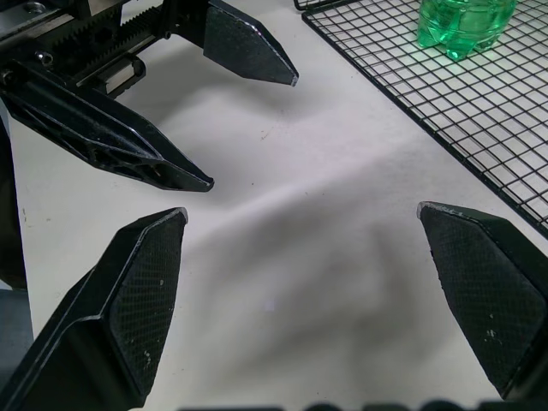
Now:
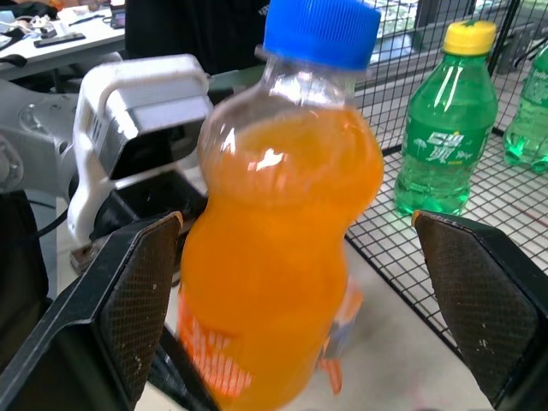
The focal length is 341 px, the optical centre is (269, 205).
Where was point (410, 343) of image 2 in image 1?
[431, 172]
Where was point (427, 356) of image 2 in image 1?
[450, 185]
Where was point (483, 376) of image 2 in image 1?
on the gripper
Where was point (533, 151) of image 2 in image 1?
out of view
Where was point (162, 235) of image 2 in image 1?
on the gripper
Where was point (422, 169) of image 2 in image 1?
out of view
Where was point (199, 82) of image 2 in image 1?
out of view
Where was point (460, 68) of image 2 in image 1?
out of view
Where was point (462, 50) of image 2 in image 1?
out of view
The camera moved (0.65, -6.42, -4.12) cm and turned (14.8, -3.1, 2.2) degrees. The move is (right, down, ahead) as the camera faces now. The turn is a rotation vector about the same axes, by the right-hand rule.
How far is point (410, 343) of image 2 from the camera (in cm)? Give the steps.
Match in image 1: (431, 172)
Lens distortion: small
Without the rotation = (431, 172) rotated by (-14.8, 3.1, -2.2) degrees = (456, 254)
Shift in y = 254 − 343 = -89 px
Pixels from centre = 254 − 205 = 49 px
Depth = (focal length × move down − pixels from centre × move ahead) ÷ shift = (341 × (-6.42) − 49 × (-4.12)) ÷ (-89) = (-2189.22 − (-201.88)) ÷ (-89) = -1987.34 ÷ (-89) = 22.3 cm
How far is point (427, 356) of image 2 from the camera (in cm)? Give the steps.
Match in image 1: (450, 185)
Lens distortion: small
Without the rotation = (450, 185) rotated by (-14.8, 3.1, -2.2) degrees = (478, 267)
Shift in y = 267 − 356 = -89 px
Pixels from centre = 267 − 205 = 62 px
Depth = (focal length × move down − pixels from centre × move ahead) ÷ shift = (341 × (-6.42) − 62 × (-4.12)) ÷ (-89) = (-2189.22 − (-255.44)) ÷ (-89) = -1933.78 ÷ (-89) = 21.7 cm
